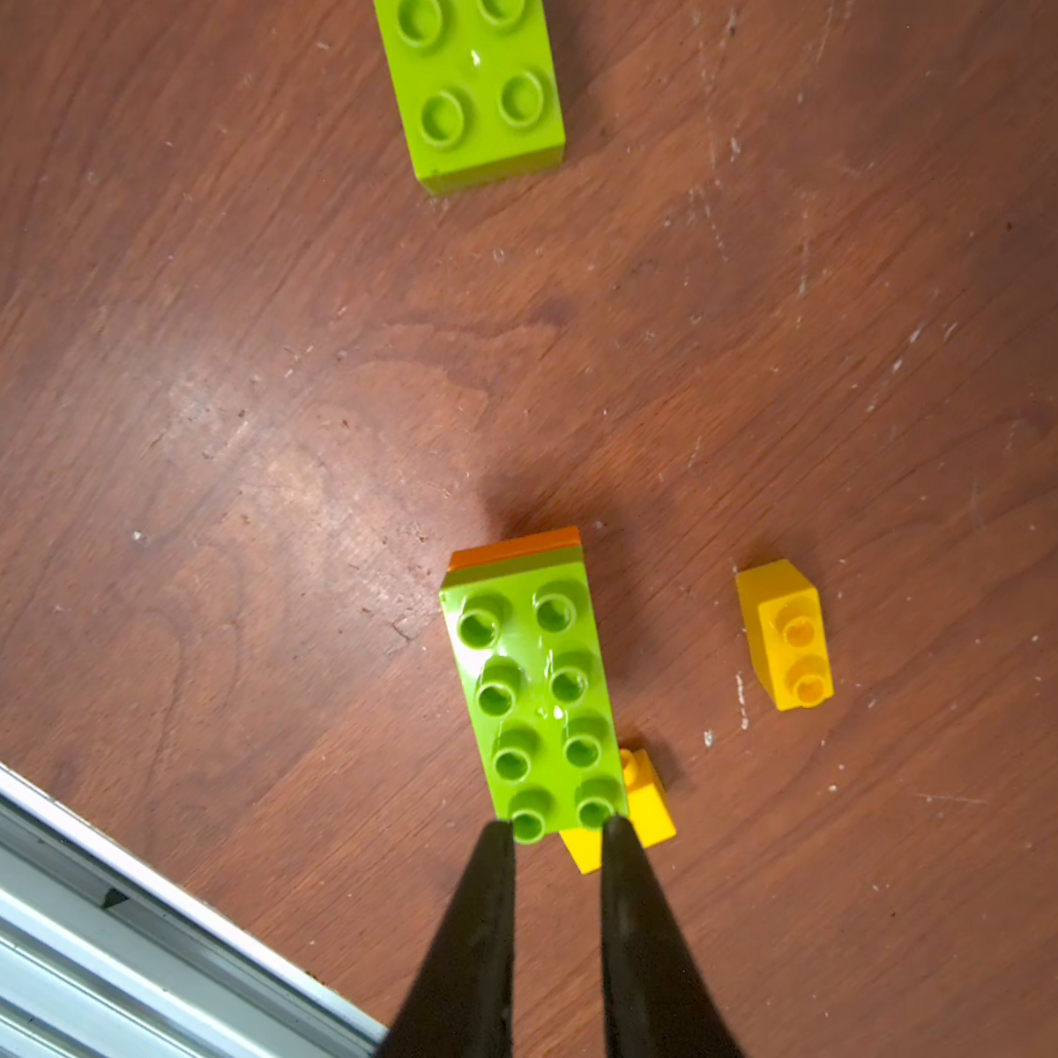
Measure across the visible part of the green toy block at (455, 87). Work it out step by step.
Physical span ≈ 3.2 cm
Opposite edges: (397, 99), (553, 68)
Span in pixels = √((553 - 397)² + (99 - 68)²) = 159 px
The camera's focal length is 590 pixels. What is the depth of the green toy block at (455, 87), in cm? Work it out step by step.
Distance = focal length × physical span / span in pixels = 590 × 3.2 / 159 = 11.9 cm
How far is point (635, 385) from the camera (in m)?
0.15
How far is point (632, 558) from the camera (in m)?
0.17
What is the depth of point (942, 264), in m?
0.15
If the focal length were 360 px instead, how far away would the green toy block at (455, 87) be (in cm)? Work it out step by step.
Distance = focal length × physical span / span in pixels = 360 × 3.2 / 159 = 7.2 cm
